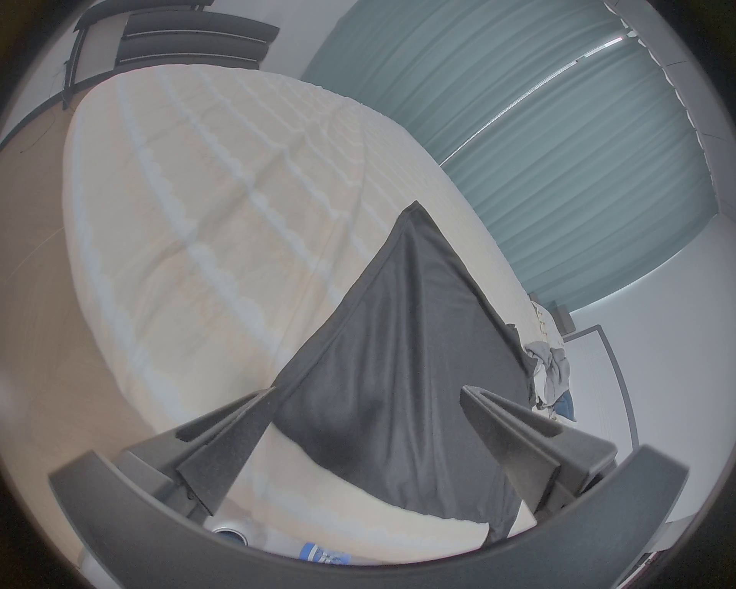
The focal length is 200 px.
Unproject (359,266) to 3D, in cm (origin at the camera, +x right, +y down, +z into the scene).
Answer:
(-0.9, -3.0, 21.2)

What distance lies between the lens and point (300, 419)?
110mm

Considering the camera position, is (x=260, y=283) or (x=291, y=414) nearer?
(x=291, y=414)

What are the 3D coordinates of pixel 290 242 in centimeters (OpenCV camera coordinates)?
(-7.0, -4.7, 17.2)

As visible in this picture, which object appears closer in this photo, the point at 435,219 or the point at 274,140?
the point at 274,140

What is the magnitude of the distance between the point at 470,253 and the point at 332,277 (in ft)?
1.615

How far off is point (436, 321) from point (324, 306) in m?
0.156

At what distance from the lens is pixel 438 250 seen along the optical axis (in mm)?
363

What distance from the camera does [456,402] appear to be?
8.50 inches

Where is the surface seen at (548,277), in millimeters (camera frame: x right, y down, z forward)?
(1538, -140, 1321)

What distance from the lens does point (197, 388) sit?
0.088 m

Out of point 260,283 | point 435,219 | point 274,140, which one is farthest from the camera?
point 435,219

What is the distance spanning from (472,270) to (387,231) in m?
0.309

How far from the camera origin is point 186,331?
9.6cm

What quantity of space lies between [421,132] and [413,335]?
1645 mm

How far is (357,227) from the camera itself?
0.239m

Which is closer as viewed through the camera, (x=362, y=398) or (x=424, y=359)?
(x=362, y=398)

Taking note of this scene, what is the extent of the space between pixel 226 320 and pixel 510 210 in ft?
5.675

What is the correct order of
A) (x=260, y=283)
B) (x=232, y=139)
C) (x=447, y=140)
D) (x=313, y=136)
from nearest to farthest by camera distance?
1. (x=260, y=283)
2. (x=232, y=139)
3. (x=313, y=136)
4. (x=447, y=140)

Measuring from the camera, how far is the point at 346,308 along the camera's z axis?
178 mm

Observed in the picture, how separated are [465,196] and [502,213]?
312 millimetres

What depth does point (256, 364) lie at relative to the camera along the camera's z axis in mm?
116

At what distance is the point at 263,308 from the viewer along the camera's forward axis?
135 millimetres
